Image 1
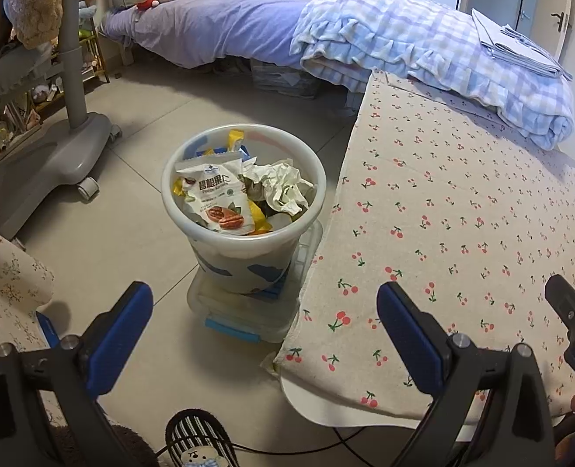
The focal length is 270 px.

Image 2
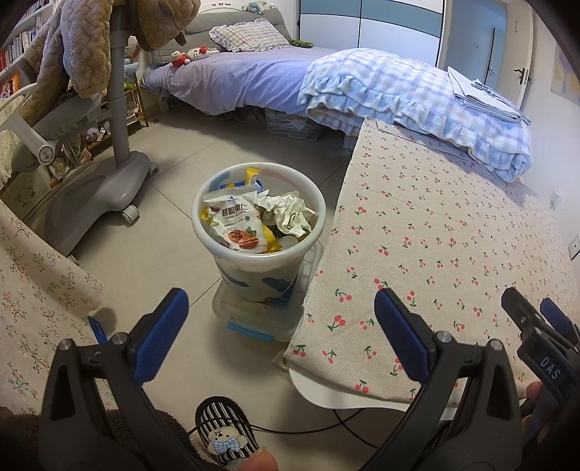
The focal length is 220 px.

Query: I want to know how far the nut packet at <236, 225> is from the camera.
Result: 29.9 cm
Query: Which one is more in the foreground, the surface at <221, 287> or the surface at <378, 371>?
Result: The surface at <378, 371>
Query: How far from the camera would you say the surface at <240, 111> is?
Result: 116.5 cm
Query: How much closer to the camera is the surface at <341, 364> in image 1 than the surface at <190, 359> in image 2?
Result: 24.4 cm
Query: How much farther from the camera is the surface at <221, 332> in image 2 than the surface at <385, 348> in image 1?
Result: 28.4 cm
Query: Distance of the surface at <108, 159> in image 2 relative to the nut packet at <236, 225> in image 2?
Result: 96.4 cm
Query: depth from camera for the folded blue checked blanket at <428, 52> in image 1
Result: 39.5 cm
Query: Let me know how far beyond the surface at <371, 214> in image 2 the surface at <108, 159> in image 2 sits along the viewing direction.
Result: 50.7 cm
